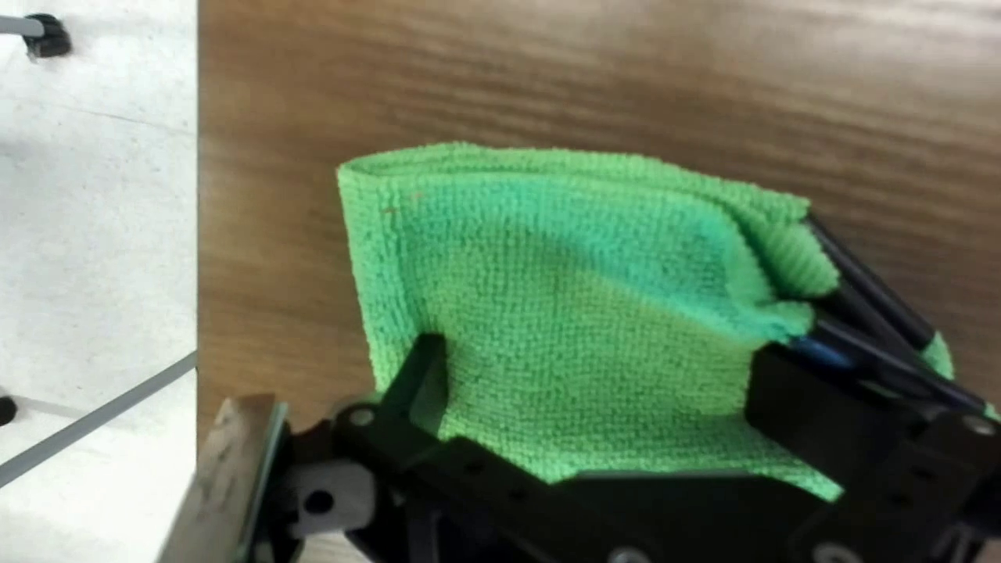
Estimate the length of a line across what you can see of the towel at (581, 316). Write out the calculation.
Physical size ≈ 10.5 cm
Opposite edges: (359, 303), (807, 330)
Size in pixels = sqrt((807 - 359)^2 + (330 - 303)^2) = 449 px
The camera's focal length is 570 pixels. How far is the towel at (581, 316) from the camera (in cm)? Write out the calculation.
Distance = focal length * physical size / size in pixels = 570 * 10.5 / 449 = 13.3 cm
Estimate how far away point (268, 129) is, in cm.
14.6
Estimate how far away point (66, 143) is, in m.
0.88
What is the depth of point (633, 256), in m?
0.14
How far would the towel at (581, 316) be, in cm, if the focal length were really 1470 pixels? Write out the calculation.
Distance = focal length * physical size / size in pixels = 1470 * 10.5 / 449 = 34.4 cm
